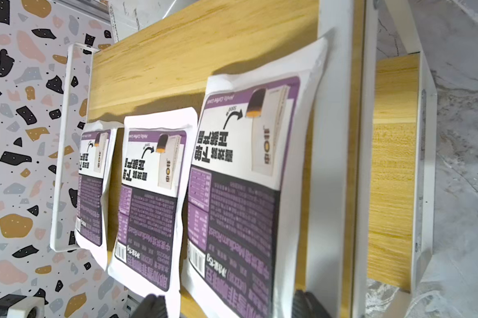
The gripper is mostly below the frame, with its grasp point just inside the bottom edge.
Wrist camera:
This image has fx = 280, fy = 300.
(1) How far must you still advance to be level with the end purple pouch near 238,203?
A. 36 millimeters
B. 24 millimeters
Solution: A
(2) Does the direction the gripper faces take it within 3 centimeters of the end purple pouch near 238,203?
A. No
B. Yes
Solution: B
